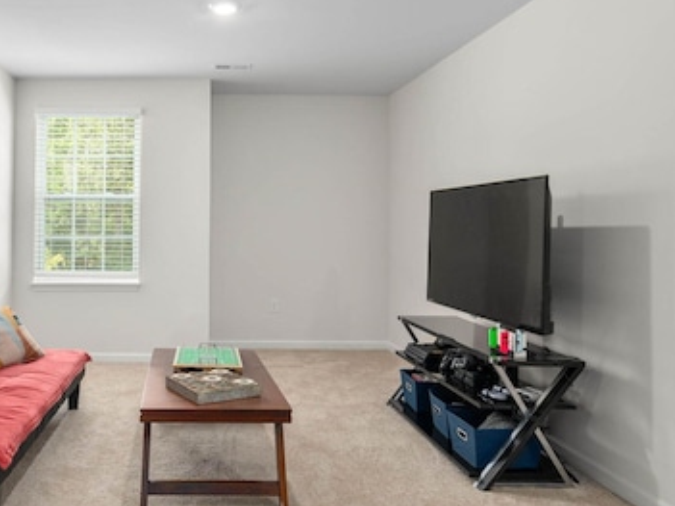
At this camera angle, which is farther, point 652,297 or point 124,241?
point 124,241

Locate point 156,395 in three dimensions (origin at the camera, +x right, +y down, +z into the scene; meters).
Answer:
(-0.81, 0.63, 2.45)

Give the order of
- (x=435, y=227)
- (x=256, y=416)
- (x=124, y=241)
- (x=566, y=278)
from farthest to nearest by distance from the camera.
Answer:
(x=124, y=241)
(x=435, y=227)
(x=566, y=278)
(x=256, y=416)

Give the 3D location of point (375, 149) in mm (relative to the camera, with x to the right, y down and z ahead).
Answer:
(341, -1049, 6017)

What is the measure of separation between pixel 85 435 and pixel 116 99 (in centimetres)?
304

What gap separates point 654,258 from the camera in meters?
2.75

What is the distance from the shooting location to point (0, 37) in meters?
3.64

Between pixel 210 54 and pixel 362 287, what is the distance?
278cm

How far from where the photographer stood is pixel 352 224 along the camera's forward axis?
19.6 ft

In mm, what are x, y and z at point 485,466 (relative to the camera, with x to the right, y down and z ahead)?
(688, 1038, 2982)

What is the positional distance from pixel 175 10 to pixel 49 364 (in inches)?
88.7

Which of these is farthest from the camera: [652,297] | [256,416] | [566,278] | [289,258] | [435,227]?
[289,258]

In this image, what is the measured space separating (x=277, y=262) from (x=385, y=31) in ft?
8.36

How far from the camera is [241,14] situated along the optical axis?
3547 millimetres

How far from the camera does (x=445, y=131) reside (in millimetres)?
4813

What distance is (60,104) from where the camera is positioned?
475cm

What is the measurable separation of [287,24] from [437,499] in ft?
9.55

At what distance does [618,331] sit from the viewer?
2.94 m

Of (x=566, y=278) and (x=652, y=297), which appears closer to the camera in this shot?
(x=652, y=297)

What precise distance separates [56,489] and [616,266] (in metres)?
2.76

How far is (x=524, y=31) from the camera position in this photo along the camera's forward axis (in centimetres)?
373

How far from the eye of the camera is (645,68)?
2823mm

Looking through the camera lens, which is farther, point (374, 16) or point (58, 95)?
point (58, 95)
